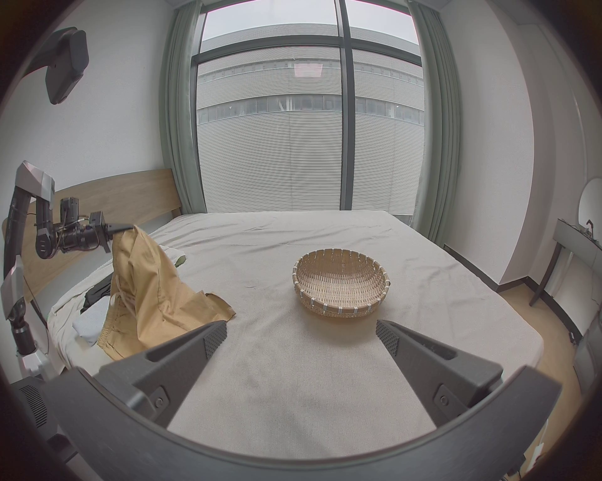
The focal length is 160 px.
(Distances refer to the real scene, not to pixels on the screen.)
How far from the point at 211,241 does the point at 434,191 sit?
1788 mm

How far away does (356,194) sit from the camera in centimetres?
136.9

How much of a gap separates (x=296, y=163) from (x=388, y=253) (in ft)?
3.590

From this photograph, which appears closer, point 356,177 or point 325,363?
point 325,363

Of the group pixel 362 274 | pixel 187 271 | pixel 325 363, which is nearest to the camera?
pixel 325 363

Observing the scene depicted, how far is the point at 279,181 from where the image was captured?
1.415 m

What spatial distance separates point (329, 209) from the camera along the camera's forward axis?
1.521 metres

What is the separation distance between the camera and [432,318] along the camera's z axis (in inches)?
13.26

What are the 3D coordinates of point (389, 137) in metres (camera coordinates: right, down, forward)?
(0.758, -0.888, 1.146)

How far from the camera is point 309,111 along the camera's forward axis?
117.3cm

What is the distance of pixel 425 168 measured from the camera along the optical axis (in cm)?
113.1

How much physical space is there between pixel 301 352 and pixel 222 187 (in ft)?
5.048

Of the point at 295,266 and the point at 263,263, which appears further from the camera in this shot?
the point at 263,263

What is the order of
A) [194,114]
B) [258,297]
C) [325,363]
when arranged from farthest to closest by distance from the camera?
1. [194,114]
2. [258,297]
3. [325,363]

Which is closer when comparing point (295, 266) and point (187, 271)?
point (295, 266)

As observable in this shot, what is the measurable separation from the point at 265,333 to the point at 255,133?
150.2 centimetres

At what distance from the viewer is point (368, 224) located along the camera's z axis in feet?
3.357

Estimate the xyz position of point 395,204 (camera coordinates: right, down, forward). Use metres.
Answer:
(0.891, -0.349, 1.377)

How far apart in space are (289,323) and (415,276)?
47.2cm

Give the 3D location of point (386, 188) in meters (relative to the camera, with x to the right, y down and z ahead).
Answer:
(0.768, -0.479, 1.327)

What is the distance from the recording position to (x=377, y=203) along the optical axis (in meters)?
1.388

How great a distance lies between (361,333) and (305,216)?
983 millimetres

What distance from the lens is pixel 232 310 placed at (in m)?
0.396
